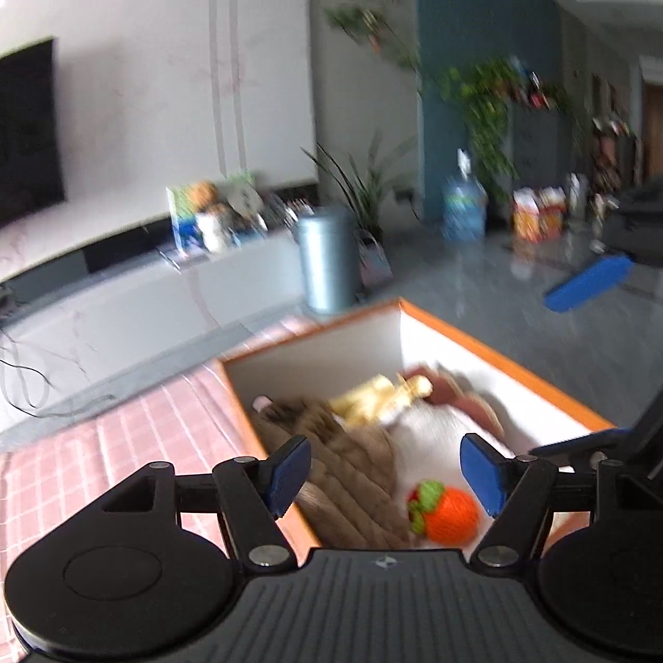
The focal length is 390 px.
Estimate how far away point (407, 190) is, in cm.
224.9
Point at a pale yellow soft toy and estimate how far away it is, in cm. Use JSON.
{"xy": [376, 402], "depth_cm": 30.8}
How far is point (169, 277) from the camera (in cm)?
128.4
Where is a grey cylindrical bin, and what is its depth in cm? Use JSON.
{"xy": [326, 239], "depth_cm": 146.1}
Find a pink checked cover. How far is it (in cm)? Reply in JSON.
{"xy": [85, 452], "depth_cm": 37.2}
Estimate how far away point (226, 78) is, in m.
1.288
